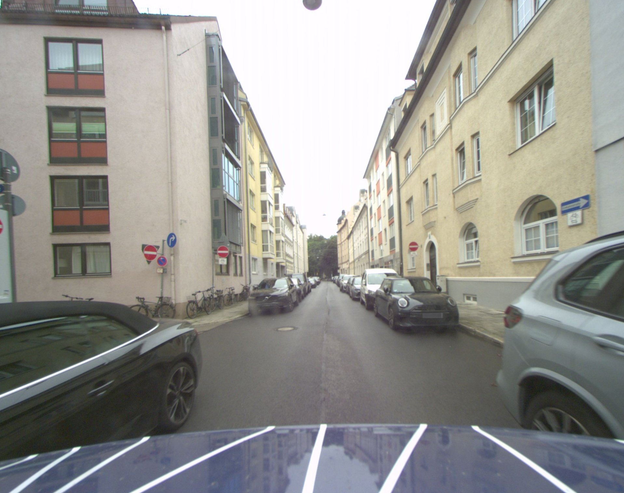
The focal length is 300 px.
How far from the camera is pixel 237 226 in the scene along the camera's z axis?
59.4 feet

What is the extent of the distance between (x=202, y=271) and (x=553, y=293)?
45.4ft

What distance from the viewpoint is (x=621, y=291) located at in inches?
63.7

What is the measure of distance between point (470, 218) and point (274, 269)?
76.4 feet

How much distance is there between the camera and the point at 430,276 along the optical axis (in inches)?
659

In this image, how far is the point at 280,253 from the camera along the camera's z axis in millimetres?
36887

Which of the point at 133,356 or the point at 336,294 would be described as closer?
the point at 133,356

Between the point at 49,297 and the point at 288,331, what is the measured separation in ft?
32.2

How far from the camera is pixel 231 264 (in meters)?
18.2

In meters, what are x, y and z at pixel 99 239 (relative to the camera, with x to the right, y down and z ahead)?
(-8.25, -0.22, 11.97)

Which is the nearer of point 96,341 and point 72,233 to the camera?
point 96,341

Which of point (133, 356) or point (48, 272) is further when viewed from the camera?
point (48, 272)

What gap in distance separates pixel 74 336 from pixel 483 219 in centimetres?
1180

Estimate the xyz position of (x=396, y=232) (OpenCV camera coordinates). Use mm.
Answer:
(7023, -1142, 24470)

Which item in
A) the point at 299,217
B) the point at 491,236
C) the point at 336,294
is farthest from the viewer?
the point at 299,217

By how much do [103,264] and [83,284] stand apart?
1025 mm

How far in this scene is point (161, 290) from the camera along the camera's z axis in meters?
11.7

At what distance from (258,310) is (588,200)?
36.6ft

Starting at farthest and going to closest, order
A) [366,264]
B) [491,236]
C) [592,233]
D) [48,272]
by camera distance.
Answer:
[366,264] > [48,272] > [491,236] > [592,233]

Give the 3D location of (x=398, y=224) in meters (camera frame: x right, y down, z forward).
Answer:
(6.94, -1.69, 23.69)

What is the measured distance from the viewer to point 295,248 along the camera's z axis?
55.1 metres

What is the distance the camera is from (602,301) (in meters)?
1.64

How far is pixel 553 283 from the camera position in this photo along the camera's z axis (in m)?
2.14
